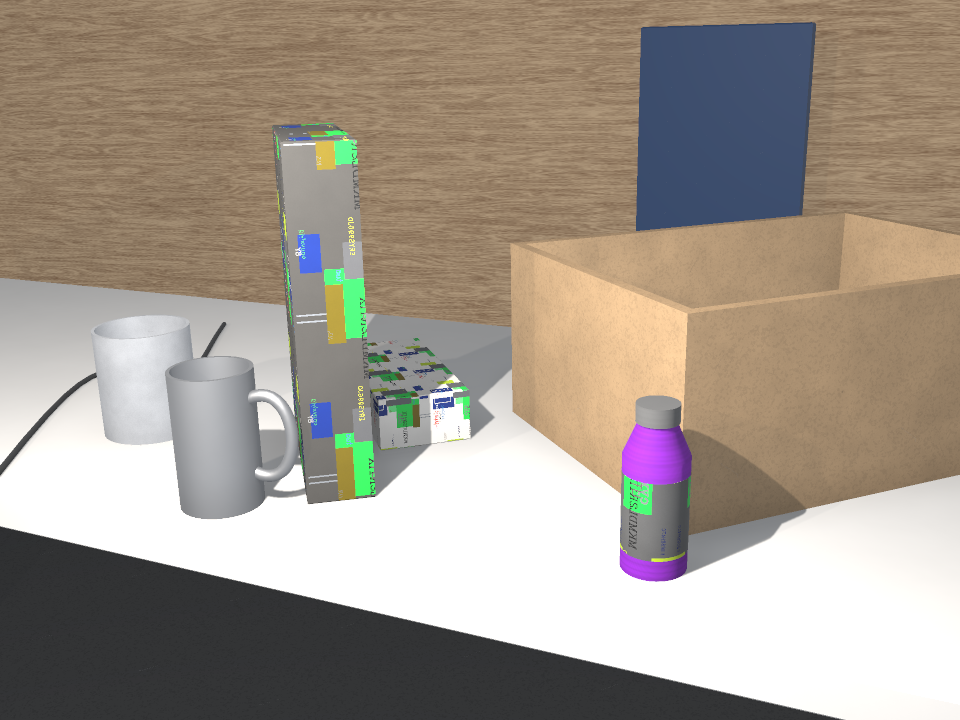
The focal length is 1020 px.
Which is nearer to the camera, would you say: the point at column 606, row 710 or the box @ column 414, row 396? box @ column 414, row 396
I'd like to know the distance between the box @ column 414, row 396 and the bottle @ column 655, row 493. Use mm. 308
Camera-to-mug @ column 222, row 436 range (mm)? 775
How far does the camera sit from the bottle @ column 655, row 493 (mm)? 668
Given the point at column 721, row 214 and the point at column 318, row 406, return the one closer to the camera. point at column 318, row 406
need distance the point at column 956, row 455 to the mug @ column 222, row 436
Use mm. 593
I need the actual distance from the point at column 606, row 710 to the point at column 318, row 406, not the on-screen one. Use mm. 1152
Depth reading at the point at column 956, row 455 (mm)? 838
